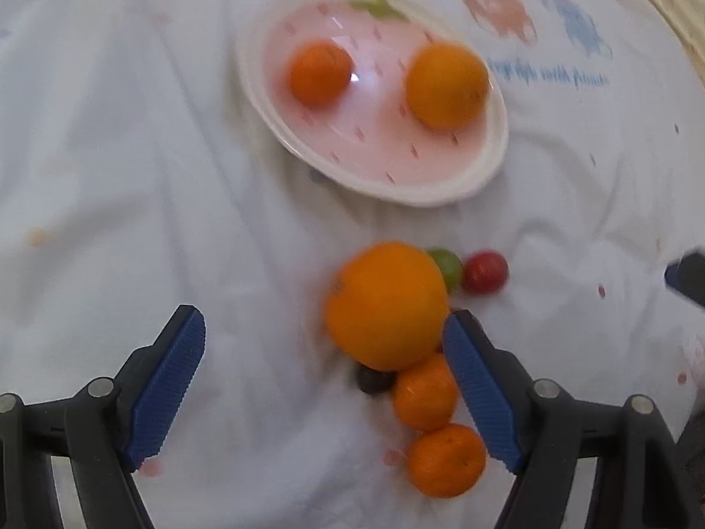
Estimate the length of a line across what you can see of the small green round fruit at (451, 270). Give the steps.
Real span ~ 2.6 cm
Opposite edges: (439, 247), (459, 285)
Span in pixels = sqrt((459 - 439)**2 + (285 - 247)**2) = 43 px
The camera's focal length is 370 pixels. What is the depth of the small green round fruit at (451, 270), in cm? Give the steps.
Depth = focal length * real span / span in pixels = 370 * 2.6 / 43 = 22.4 cm
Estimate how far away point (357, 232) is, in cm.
21.5
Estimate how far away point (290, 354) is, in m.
0.178
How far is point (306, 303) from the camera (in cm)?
19.0
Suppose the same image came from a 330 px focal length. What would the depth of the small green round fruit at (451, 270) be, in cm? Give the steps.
Depth = focal length * real span / span in pixels = 330 * 2.6 / 43 = 20.0 cm
